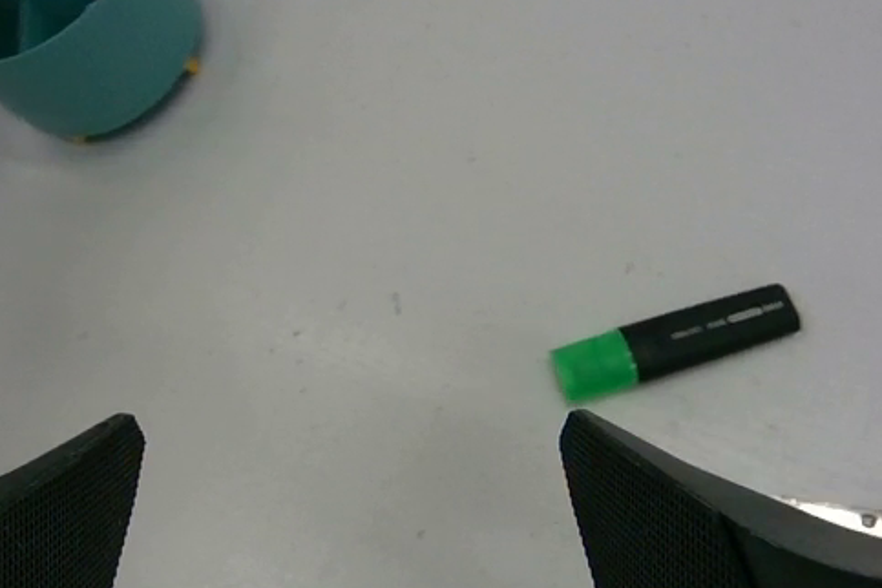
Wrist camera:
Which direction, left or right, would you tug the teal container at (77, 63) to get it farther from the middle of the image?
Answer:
Left.
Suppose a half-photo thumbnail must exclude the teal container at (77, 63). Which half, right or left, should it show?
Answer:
Right.
